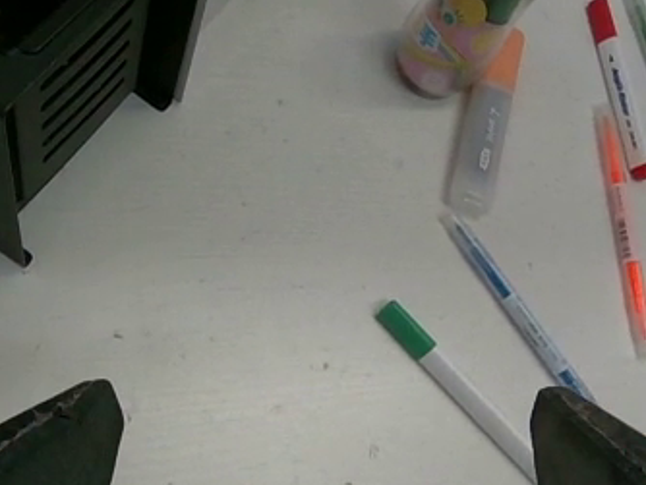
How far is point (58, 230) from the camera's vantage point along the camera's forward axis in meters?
0.339

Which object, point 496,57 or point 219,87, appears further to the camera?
point 496,57

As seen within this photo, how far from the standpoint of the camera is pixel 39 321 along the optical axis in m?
0.322

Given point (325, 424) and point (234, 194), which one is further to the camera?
point (234, 194)

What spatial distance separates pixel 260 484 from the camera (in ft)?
1.065

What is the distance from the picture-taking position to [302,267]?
1.207 feet

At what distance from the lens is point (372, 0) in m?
0.439

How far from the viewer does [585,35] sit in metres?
0.484

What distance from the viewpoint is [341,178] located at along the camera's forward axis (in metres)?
0.392

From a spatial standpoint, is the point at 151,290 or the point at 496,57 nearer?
the point at 151,290

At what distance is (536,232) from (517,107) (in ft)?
0.256

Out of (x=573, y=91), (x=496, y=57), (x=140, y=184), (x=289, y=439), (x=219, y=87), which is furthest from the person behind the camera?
(x=573, y=91)

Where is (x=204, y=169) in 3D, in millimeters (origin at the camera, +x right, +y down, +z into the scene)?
(-56, -34, 371)

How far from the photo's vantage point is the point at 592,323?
0.409 m

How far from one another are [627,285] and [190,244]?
0.799ft

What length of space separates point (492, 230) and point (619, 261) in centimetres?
8.3

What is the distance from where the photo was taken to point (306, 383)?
1.140 feet

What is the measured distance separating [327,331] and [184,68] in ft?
0.445

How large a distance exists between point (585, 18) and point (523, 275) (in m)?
0.189

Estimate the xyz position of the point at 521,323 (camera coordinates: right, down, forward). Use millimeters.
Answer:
(103, 42, 389)

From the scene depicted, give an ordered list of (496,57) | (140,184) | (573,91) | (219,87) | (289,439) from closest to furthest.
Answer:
(289,439) < (140,184) < (219,87) < (496,57) < (573,91)

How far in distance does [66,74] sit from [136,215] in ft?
0.334

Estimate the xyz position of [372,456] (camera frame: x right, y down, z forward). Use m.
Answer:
(0.023, 0.100, 0.344)
